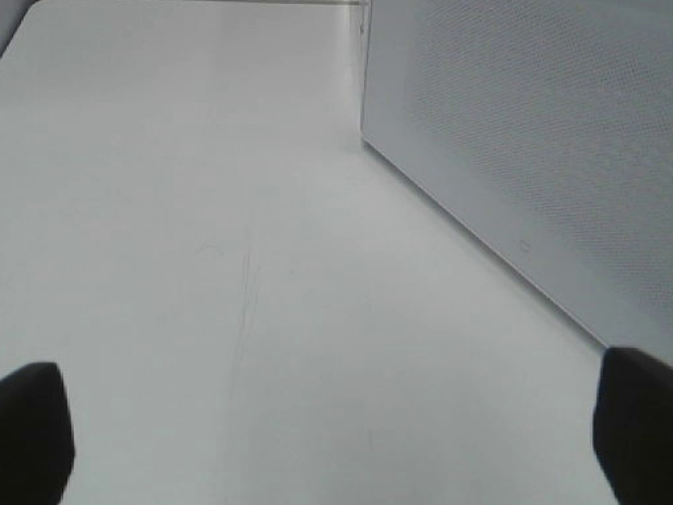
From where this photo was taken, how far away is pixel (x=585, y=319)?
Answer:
roughly 42.5 centimetres
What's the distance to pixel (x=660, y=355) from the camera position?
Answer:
roughly 37.8 centimetres
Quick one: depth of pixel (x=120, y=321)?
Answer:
roughly 43.3 centimetres
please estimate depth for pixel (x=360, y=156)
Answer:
roughly 54.2 centimetres
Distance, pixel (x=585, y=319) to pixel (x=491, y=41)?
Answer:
roughly 18.7 centimetres
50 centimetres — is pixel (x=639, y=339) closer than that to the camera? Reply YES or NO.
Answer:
YES
